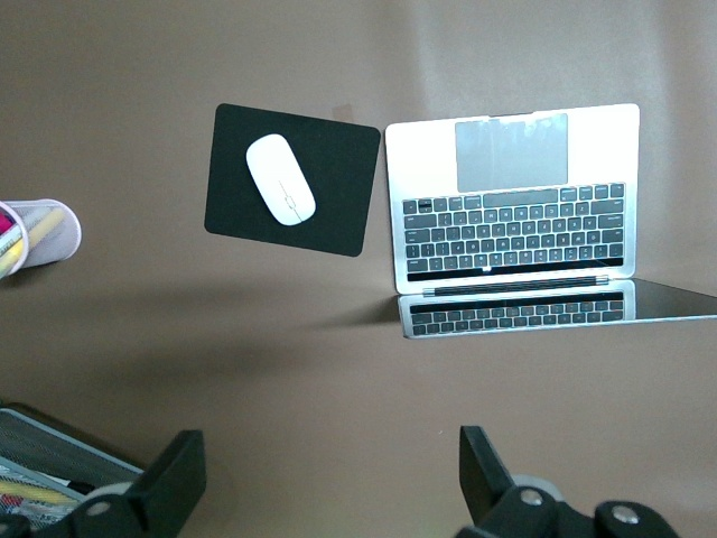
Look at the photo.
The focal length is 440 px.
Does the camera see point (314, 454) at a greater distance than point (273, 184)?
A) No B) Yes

B

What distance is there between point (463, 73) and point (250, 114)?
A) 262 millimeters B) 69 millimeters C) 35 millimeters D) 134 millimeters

A

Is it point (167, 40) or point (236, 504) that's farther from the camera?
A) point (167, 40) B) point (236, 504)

B

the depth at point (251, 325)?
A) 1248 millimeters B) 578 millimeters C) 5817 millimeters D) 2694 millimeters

B

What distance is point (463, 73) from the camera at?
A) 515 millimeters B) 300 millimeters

A

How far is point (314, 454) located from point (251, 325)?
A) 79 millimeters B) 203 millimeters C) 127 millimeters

B

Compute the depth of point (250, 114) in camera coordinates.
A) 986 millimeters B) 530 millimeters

B

